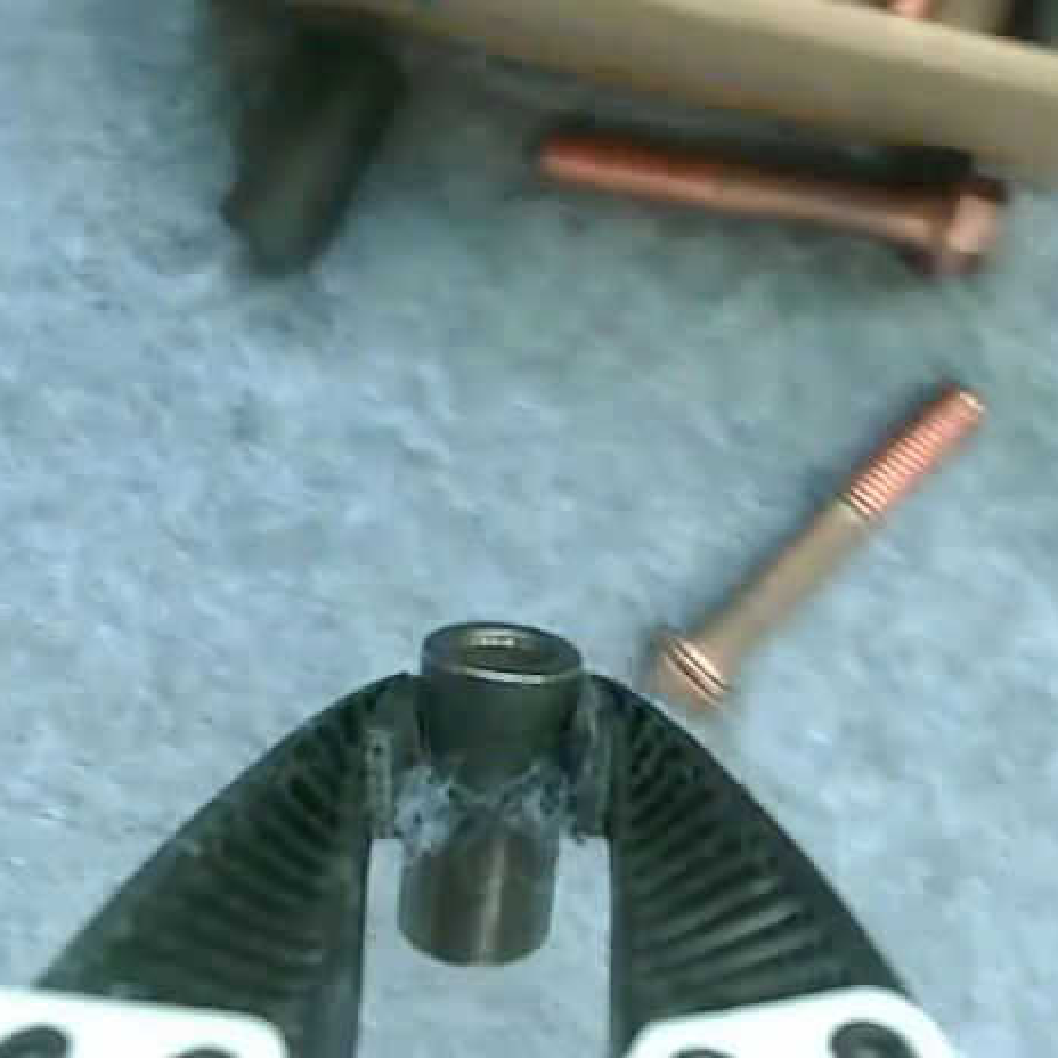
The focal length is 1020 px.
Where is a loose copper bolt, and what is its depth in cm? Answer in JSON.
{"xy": [817, 546], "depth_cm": 17.9}
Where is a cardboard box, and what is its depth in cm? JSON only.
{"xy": [707, 42], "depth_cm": 13.4}
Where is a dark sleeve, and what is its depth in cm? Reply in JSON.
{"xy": [495, 666], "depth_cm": 11.3}
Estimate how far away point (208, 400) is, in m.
0.191
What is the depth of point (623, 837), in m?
0.100
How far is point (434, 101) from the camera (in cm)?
17.8
